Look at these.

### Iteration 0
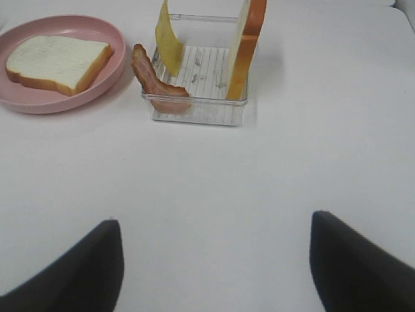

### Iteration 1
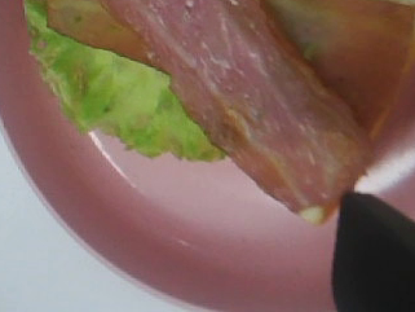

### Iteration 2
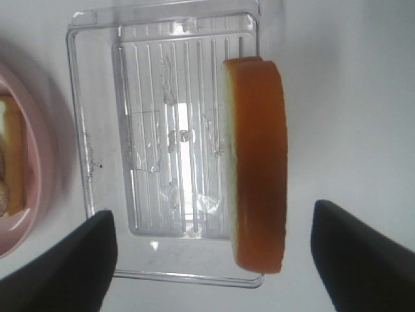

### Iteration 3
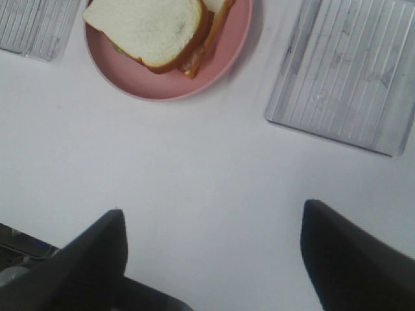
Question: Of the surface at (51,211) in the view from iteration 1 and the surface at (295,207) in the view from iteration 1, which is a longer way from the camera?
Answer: The surface at (51,211) in the view from iteration 1

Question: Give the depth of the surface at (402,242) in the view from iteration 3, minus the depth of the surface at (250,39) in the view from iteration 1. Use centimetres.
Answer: 13.4 cm

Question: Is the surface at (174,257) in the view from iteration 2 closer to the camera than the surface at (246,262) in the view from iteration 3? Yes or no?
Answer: Yes

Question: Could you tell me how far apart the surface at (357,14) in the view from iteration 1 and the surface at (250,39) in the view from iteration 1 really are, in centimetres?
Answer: Approximately 3.2 cm

